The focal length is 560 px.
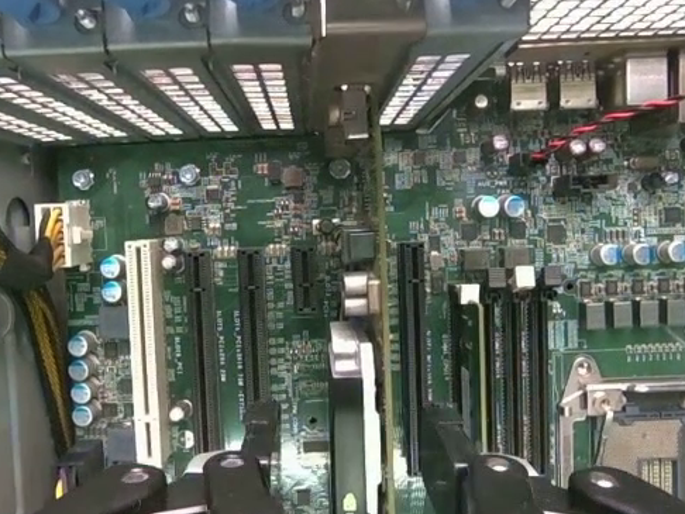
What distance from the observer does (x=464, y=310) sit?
0.205 meters

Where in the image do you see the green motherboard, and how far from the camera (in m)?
[268, 254], 0.216 m

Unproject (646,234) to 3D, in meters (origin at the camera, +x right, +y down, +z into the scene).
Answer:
(0.119, -0.009, 0.223)

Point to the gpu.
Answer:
(354, 395)

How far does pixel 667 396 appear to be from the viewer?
225 mm

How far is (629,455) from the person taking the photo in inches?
8.87

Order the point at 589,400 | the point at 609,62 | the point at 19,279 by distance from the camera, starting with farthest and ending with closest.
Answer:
1. the point at 589,400
2. the point at 609,62
3. the point at 19,279

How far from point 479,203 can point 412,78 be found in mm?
83

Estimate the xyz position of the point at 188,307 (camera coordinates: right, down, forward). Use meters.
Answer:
(-0.060, 0.020, 0.215)

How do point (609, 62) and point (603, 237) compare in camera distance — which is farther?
point (603, 237)

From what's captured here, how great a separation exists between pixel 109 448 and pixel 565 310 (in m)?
0.188

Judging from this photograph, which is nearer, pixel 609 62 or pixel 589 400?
pixel 609 62

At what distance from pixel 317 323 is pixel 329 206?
0.046m

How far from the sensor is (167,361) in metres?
0.215

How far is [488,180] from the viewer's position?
219mm

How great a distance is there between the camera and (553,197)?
0.220 m

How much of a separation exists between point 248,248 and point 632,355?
156mm

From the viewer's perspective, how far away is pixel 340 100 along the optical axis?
157 mm

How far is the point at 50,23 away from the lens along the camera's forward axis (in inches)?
4.01
